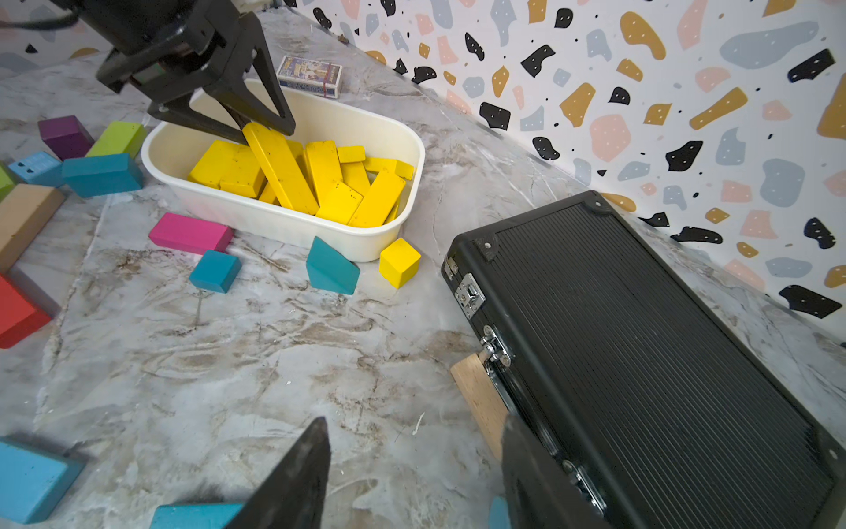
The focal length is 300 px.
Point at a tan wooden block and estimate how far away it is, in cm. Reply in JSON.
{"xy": [481, 393], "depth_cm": 24.9}
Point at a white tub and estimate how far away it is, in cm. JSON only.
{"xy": [283, 224], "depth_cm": 26.4}
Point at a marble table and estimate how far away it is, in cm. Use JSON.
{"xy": [256, 366], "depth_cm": 24.2}
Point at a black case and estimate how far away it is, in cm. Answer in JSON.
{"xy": [640, 343], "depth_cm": 24.8}
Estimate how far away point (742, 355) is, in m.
0.260
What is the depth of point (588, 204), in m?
0.327
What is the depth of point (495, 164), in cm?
43.7
